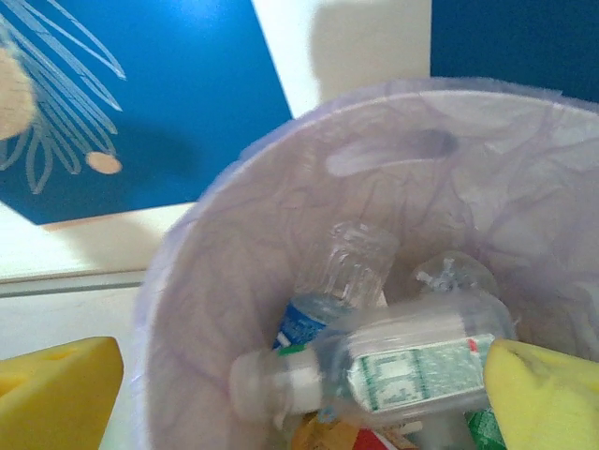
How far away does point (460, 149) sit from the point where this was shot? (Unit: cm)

23.8 cm

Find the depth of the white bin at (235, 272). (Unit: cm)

24.3 cm

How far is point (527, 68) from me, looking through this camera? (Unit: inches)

11.6 in

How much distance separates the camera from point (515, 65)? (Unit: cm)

29.2 cm

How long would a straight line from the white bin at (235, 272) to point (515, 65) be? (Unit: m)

0.273 m

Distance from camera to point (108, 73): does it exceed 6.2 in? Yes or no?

yes

